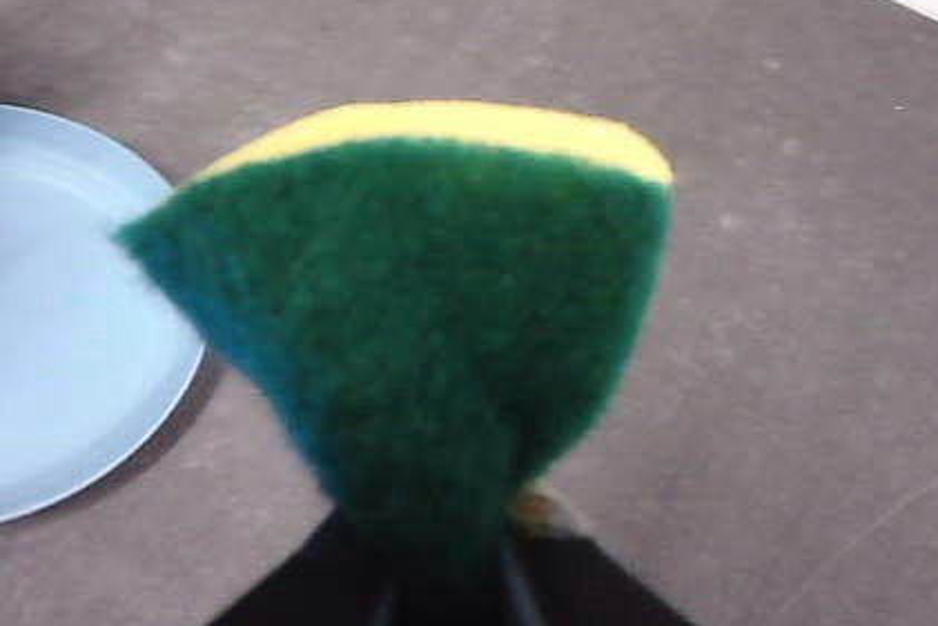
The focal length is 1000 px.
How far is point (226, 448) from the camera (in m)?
0.439
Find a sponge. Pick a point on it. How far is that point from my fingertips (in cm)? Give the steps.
Where the fingertips would meet: at (444, 465), depth ≈ 13.4 cm
Sponge: at (424, 275), depth ≈ 9.6 cm
Forward = object depth - fingertip depth = 9.6 - 13.4 = -3.8 cm
Right of the fingertips ≈ -0.2 cm
Down from the fingertips ≈ -2.6 cm
Straight-line distance = sqrt(forward^2 + right^2 + down^2) = sqrt((-3.8)^2 + (-0.2)^2 + (-2.6)^2) = 4.6 cm
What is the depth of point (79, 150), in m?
0.485
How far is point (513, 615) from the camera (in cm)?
8.9
